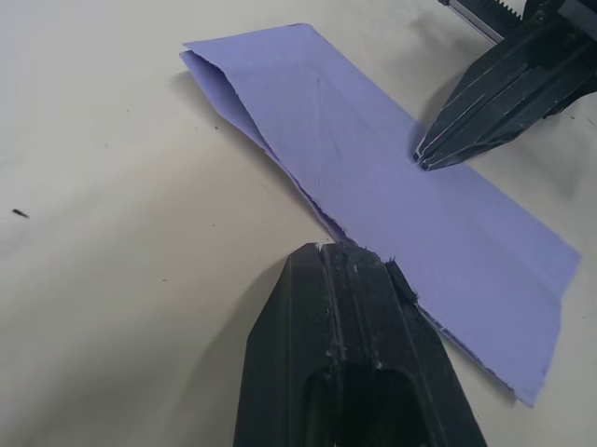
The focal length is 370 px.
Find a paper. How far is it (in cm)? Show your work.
Position in the image: (490, 274)
Opposite edges: (219, 39), (557, 333)
Apparent size = sqrt((557 - 219)**2 + (333 - 39)**2) = 448 px
Real size ~ 14.3 cm
Depth = focal length * real size / apparent size = 370 * 14.3 / 448 = 11.8 cm
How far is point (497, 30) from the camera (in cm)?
15.8
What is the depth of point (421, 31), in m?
0.189
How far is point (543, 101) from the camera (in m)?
0.129
